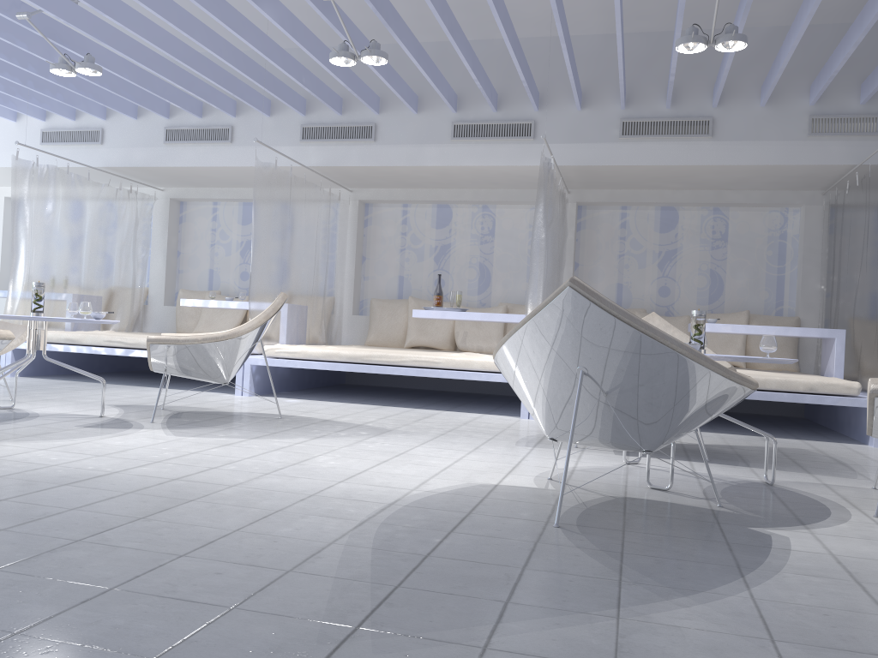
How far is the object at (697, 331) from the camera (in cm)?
327.6
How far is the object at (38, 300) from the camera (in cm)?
411.9
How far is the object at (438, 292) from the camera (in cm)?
651.4
